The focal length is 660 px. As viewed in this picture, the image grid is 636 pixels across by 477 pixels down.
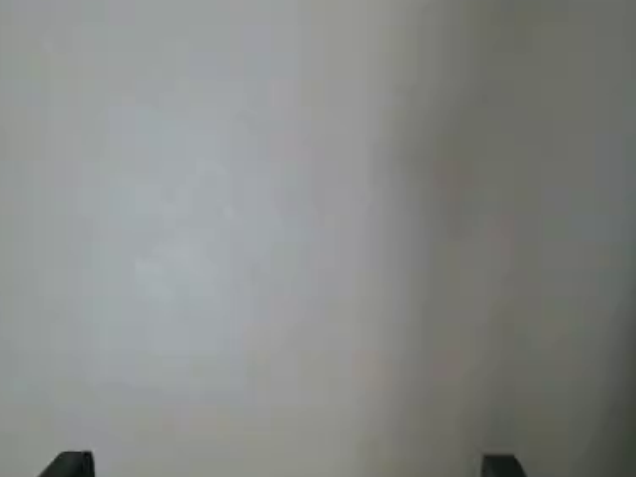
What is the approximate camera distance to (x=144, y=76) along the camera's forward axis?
1.875ft

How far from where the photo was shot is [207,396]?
0.64 metres

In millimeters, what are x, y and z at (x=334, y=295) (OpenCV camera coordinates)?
(15, 53, 614)

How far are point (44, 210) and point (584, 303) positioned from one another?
508mm

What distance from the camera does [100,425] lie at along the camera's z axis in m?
0.64

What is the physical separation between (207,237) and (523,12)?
13.38 inches

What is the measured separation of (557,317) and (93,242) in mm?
439

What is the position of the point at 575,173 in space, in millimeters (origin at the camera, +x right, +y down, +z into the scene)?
(234, -59, 590)

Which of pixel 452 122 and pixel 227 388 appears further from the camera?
pixel 227 388

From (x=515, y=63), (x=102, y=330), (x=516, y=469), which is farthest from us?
(x=102, y=330)

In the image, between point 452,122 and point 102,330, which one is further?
point 102,330

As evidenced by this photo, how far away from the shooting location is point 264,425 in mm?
642

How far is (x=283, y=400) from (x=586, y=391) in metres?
0.30

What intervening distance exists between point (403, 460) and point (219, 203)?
313mm

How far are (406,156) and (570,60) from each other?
0.16 meters

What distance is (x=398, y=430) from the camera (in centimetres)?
64.4

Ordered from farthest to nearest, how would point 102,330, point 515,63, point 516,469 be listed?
point 102,330
point 515,63
point 516,469

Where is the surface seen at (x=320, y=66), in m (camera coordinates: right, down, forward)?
(0.002, -0.148, 0.570)

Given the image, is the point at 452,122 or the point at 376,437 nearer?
the point at 452,122

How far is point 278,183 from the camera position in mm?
592

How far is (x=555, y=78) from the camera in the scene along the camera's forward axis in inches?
22.54

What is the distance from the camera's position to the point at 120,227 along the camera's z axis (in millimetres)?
600

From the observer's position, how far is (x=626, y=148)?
58.5cm
